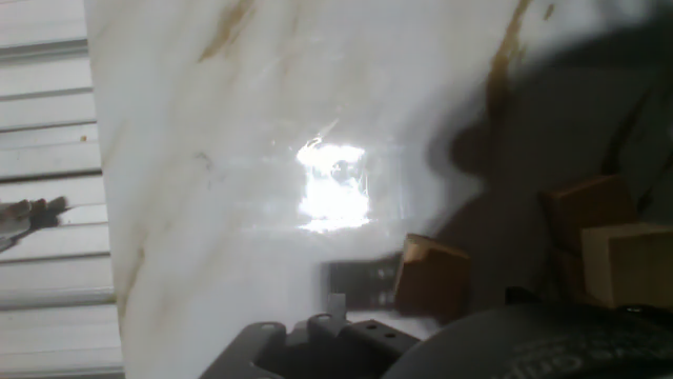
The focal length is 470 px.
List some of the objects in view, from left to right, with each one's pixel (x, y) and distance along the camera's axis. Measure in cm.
wooden block: [432, 279]; 22.5 cm
wooden block: [602, 200]; 21.9 cm
wooden block: [631, 263]; 19.2 cm

